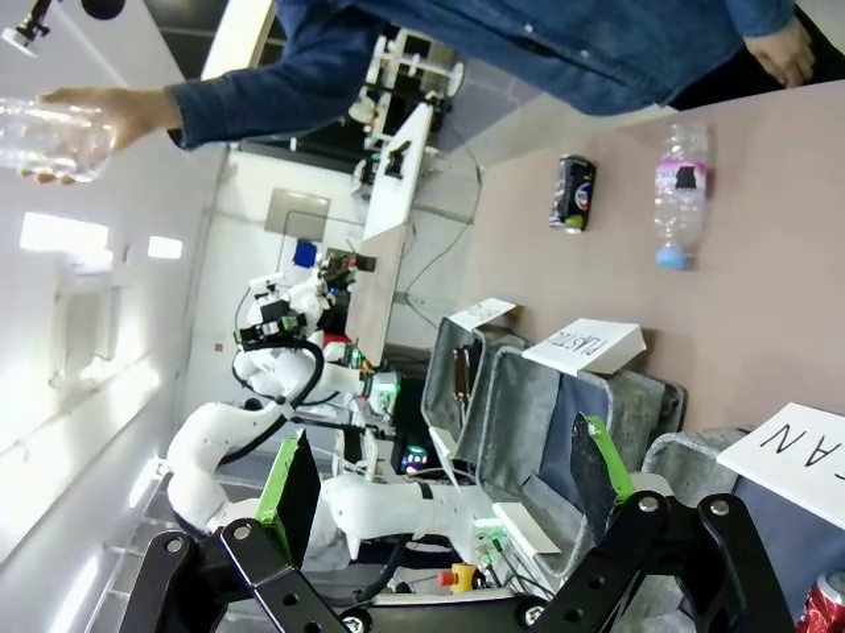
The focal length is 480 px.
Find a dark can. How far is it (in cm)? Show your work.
Location: (576, 177)
Opposite edges: (555, 190), (592, 197)
Span in the image = √((592 − 555)² + (197 − 190)²) = 38 px
True span ≈ 5.5 cm
Depth = focal length × true span / span in the image = 480 × 5.5 / 38 = 69.5 cm
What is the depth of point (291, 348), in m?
1.005
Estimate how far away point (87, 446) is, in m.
2.490
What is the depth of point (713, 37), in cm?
38.6
